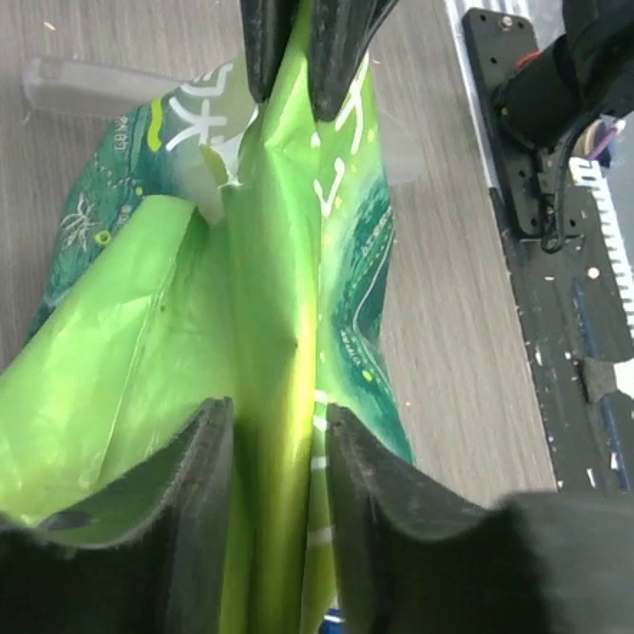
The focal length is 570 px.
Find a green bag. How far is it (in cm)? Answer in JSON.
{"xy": [221, 264], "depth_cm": 16.7}
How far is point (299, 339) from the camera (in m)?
0.131
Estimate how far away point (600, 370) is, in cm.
42.1
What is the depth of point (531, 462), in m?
0.383
